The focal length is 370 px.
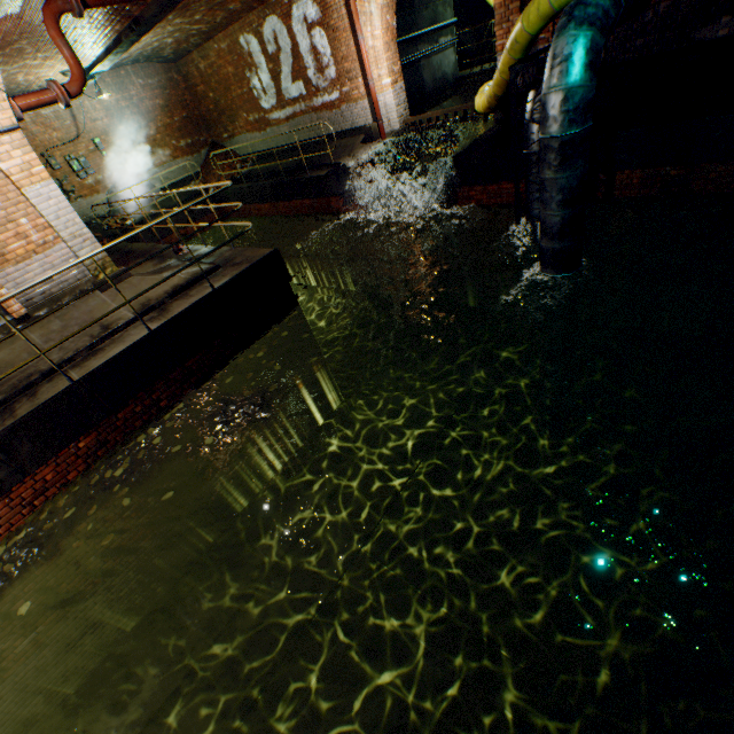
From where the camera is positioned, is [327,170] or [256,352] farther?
[327,170]

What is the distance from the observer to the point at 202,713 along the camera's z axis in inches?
240

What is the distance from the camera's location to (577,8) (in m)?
4.26

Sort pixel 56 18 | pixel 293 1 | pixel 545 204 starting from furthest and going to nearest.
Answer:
pixel 293 1 > pixel 56 18 > pixel 545 204

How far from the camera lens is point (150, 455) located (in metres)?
6.28

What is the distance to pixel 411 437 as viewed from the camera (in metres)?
9.16

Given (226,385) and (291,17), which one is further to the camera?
(291,17)

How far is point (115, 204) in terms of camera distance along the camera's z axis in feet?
48.8

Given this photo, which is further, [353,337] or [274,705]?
[353,337]

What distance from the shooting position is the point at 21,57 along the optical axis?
30.2 feet

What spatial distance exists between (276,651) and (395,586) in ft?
7.71

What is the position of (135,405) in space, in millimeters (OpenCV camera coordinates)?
(-3726, 620, 5918)

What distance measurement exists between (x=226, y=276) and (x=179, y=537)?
16.5ft

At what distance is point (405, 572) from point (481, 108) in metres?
9.93

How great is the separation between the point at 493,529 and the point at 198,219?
51.5ft

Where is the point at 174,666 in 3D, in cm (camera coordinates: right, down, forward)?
(-341, 533, 652)

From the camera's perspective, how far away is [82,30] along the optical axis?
27.8 feet

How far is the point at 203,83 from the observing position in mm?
15234

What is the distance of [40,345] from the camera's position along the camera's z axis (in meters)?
6.13

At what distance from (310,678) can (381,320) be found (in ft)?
32.5

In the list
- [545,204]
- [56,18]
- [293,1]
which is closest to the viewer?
[545,204]

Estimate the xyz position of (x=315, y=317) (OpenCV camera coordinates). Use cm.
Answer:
(-209, -204, 1500)

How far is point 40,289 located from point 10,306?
53cm
